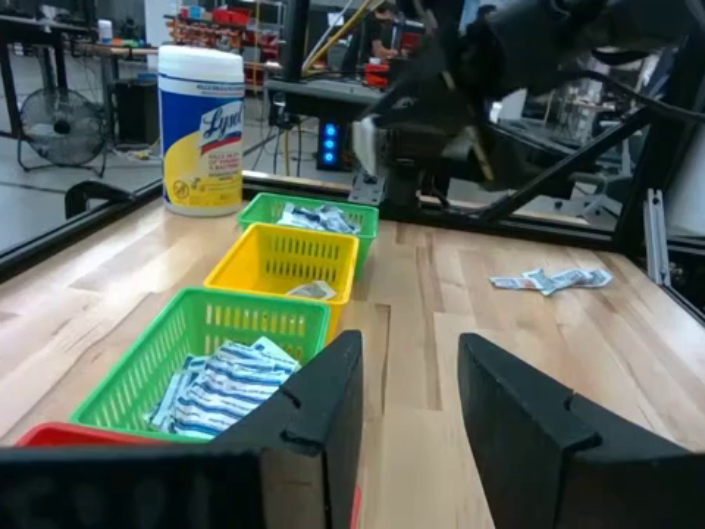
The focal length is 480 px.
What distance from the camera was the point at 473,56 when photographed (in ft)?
1.106

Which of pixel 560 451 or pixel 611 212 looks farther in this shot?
pixel 611 212

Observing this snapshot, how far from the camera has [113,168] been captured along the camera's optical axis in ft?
10.052

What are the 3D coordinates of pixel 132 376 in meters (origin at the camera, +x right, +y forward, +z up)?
(-0.135, 0.296, -0.069)

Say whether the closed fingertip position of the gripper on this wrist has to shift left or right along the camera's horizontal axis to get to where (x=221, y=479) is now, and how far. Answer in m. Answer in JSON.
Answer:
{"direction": "left", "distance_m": 0.024}

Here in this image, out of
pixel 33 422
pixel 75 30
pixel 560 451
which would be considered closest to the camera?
pixel 560 451

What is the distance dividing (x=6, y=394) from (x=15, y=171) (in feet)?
10.441

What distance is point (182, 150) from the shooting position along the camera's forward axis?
63.9 centimetres

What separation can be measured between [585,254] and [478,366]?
0.696 m

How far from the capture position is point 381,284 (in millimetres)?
547

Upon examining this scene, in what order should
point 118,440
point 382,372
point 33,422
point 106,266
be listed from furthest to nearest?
point 106,266 > point 382,372 > point 33,422 > point 118,440

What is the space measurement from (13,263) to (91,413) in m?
0.296

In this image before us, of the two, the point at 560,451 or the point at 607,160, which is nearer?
the point at 560,451

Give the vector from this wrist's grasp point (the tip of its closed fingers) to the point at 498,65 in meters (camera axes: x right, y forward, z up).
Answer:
(0.090, 0.225, 0.162)

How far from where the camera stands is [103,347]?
391 mm

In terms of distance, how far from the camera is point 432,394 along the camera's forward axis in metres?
0.383

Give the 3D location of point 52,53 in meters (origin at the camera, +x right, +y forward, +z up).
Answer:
(-1.926, 3.117, 1.354)

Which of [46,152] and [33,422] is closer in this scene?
[33,422]

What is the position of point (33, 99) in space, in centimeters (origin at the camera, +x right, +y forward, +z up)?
(-201.1, 306.2, 104.2)

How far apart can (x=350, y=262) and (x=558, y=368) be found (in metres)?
0.221

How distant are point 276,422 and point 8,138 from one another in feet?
13.684

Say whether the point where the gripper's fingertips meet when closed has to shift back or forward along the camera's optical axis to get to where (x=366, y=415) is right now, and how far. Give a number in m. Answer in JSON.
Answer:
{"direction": "forward", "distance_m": 0.247}

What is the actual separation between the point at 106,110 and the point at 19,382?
11.381 feet

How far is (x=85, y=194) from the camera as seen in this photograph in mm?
641

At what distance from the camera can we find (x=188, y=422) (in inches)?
11.26

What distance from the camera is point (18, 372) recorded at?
0.354 metres

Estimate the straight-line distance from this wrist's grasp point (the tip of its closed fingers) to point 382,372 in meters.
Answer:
0.303
